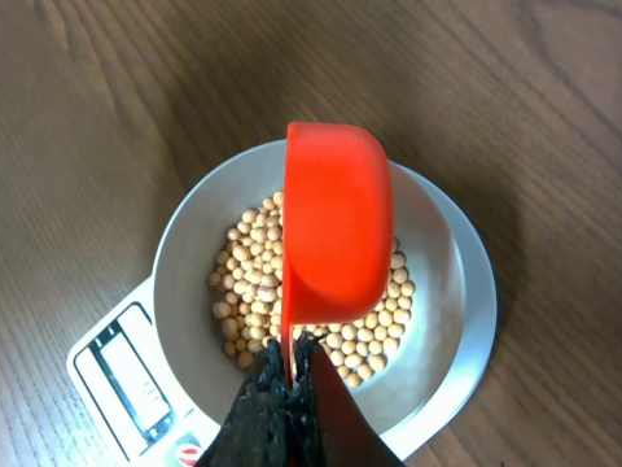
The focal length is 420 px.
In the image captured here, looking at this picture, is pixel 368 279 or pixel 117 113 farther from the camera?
pixel 117 113

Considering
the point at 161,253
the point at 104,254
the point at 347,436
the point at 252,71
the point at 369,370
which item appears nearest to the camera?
the point at 347,436

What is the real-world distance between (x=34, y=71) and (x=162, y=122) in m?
0.123

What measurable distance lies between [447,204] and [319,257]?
0.128 meters

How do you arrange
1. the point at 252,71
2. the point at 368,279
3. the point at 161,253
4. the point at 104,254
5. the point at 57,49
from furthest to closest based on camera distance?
the point at 57,49, the point at 252,71, the point at 104,254, the point at 161,253, the point at 368,279

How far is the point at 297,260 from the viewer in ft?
0.320

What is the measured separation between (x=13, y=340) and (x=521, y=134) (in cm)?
33.8

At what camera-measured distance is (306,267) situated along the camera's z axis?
0.098 metres

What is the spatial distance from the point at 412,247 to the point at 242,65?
180 millimetres

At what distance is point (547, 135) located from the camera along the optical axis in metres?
0.251

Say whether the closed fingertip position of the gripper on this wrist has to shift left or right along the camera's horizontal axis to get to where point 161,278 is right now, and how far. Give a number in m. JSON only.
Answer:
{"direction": "left", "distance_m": 0.054}

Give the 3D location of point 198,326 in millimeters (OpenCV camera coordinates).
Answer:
(-51, 42, 186)

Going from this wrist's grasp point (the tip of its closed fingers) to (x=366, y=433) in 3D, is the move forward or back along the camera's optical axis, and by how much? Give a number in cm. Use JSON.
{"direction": "back", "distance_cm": 3.3}

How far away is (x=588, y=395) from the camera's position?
0.217 metres

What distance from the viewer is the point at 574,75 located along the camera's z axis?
25.8cm

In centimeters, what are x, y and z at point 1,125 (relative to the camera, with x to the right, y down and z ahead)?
(-23.3, -8.2, 29.6)

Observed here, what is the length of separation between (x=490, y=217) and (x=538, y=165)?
4.1 centimetres

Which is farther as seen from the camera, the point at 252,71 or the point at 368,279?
the point at 252,71

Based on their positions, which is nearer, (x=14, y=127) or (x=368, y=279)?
(x=368, y=279)

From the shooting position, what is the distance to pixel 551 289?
0.231 meters

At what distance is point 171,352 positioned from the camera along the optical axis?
162 mm

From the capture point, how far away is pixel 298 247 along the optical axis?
98 mm

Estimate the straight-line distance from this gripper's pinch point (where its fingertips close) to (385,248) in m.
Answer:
0.041

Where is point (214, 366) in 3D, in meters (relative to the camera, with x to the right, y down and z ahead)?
(-0.042, 0.058, 0.182)

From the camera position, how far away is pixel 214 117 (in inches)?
10.93

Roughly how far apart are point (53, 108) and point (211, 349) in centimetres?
23.2

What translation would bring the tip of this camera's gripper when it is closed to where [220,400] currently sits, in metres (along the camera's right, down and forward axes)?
(-0.028, 0.032, 0.071)
